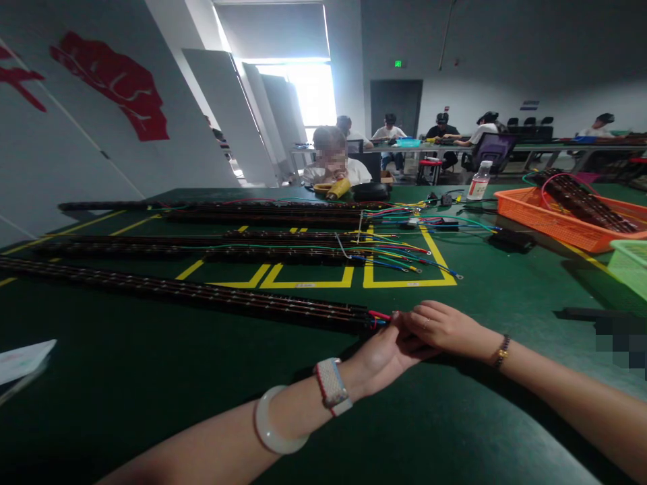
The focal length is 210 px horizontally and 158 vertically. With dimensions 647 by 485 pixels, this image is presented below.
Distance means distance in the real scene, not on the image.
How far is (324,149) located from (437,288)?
113.7cm

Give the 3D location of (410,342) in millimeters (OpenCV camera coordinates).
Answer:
(126, 194, 289)

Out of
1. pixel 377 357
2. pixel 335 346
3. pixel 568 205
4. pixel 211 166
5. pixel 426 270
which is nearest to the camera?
pixel 377 357

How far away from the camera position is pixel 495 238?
1.637 feet

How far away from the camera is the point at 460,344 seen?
0.233m

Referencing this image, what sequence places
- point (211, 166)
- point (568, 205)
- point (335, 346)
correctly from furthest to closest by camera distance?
point (211, 166)
point (568, 205)
point (335, 346)

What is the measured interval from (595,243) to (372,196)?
69.3cm

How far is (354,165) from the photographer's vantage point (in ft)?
4.291

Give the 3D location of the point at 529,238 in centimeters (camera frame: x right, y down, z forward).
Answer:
(53.5, -1.5, 44.2)

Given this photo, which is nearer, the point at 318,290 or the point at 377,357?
the point at 377,357

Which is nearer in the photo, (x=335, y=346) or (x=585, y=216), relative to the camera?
(x=335, y=346)

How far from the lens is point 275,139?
3270mm

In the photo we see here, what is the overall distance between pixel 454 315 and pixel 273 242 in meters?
0.482

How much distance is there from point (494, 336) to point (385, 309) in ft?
0.572

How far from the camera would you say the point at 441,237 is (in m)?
0.568

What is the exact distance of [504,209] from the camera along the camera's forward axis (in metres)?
0.611

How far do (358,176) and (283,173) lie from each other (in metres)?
2.632

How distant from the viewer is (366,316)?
33.1 cm

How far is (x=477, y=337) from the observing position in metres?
0.233

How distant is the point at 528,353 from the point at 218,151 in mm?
2111

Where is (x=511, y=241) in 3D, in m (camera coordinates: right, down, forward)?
(0.501, -0.003, 0.467)

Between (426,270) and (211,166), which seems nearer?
(426,270)

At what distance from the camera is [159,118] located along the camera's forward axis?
1434mm
